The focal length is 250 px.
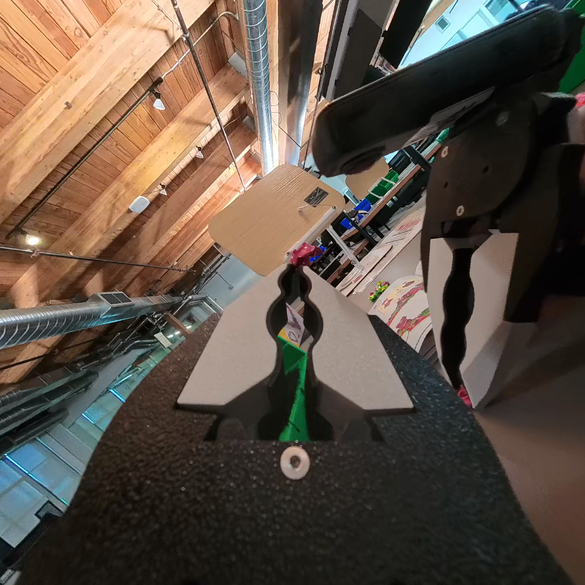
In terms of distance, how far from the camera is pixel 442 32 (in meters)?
4.905

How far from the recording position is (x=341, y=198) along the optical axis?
2.253 ft

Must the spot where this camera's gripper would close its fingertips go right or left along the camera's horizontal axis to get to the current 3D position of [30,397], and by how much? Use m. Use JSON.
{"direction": "left", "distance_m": 4.883}

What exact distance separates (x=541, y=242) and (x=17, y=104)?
3.343 metres

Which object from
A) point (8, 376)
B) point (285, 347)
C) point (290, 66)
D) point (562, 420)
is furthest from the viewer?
point (8, 376)

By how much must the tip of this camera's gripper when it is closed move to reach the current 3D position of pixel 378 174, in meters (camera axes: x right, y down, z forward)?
(0.693, -0.933, 1.825)

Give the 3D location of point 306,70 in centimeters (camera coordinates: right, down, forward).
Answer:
(17.2, -264.3, 291.8)

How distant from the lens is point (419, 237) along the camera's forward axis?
0.480m

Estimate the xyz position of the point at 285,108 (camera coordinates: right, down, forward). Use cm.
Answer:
(-10.6, -285.5, 381.1)

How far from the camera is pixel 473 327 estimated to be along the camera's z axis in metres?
0.134

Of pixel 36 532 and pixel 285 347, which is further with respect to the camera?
pixel 36 532

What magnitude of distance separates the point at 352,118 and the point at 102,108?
3031 mm

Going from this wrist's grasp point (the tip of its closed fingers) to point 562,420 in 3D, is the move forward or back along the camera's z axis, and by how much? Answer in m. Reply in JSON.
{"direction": "back", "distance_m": 0.039}

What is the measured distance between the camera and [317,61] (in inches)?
179.52

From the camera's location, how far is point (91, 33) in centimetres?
201.1

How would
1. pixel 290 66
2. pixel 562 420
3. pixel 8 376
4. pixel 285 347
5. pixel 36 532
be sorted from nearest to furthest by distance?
pixel 562 420
pixel 285 347
pixel 36 532
pixel 290 66
pixel 8 376

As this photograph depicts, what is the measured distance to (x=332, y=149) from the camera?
11.2 cm

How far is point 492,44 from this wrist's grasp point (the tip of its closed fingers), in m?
0.131

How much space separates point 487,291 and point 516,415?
0.224ft

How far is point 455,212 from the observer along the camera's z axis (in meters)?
0.141

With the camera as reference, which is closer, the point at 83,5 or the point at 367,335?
the point at 367,335

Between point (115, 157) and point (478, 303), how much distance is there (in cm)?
405.0

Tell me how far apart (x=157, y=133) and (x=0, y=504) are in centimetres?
745.3

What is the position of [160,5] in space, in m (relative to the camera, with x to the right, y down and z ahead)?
(-1.102, -2.401, 2.052)

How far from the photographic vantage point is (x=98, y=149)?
9.144ft

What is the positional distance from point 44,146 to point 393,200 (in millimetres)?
2920

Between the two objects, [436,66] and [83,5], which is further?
[83,5]
